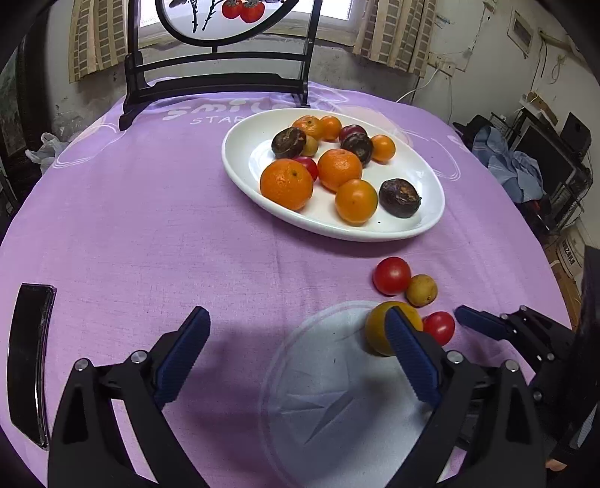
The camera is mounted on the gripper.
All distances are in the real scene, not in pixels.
Operator: Please compute the straight-line distance between the spot at <232, 218> and the spot at <383, 249>.
Robot: 5.5 inches
Operator: Please compute the straight-line distance between the spot at <173, 170> and the spot at <326, 385>.
Robot: 10.1 inches
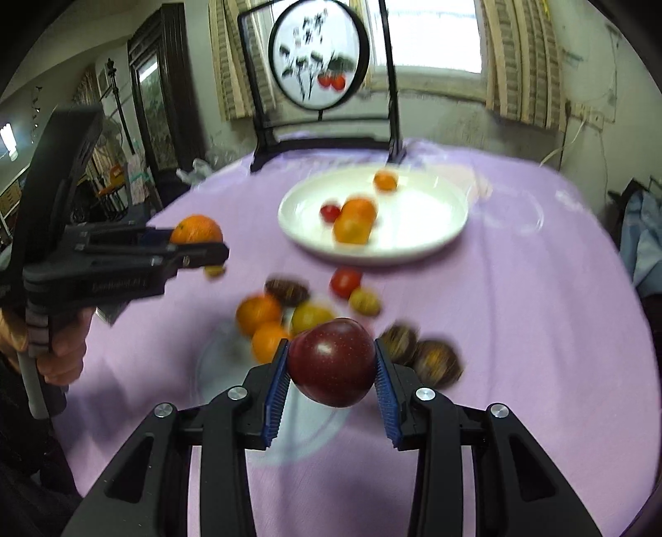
Operator: Please compute the straight-line distance between the spot at <329, 253> and the spot at <397, 321>.
Robot: 3.9 inches
Operator: Please compute the straight-line distance between the spot at <551, 306> and the spot at <491, 389>.
Robot: 5.0 inches
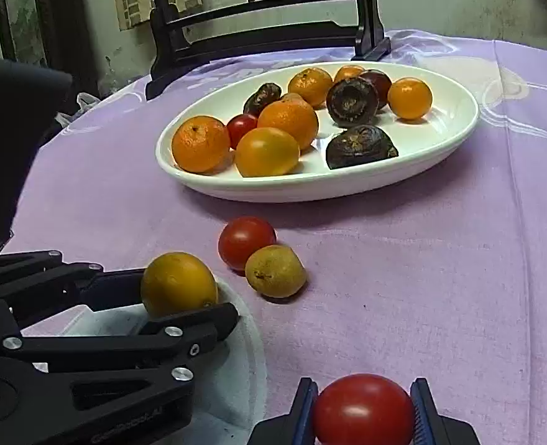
Operator: Please compute the straight-line distance between the spot at <245, 287> and the spot at <436, 436>.
Robot: 5.4 inches
Operator: Please compute the straight-line distance between the spot at <285, 38> and the spot at <190, 247>.
Robot: 16.0 inches
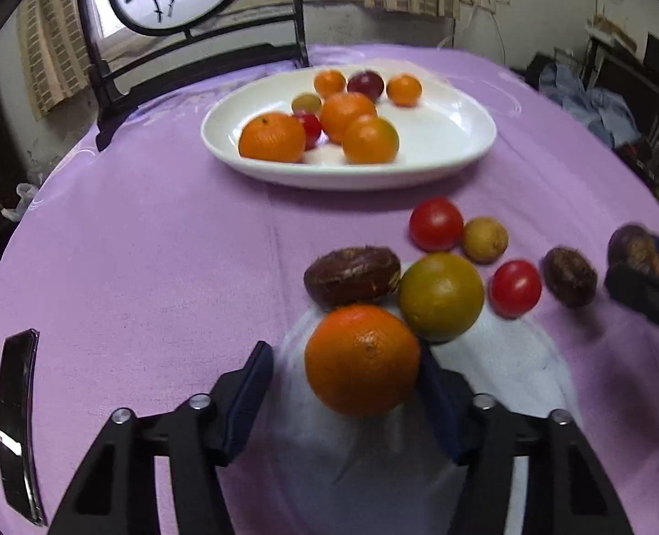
Operator: Please compute the straight-line distance between the spot at <243, 479> and the spot at <229, 305>.
Robot: 3.4 inches
Operator: Please compute the straight-line distance between the spot at <215, 74> and the spot at <385, 394>.
Robot: 18.8 inches
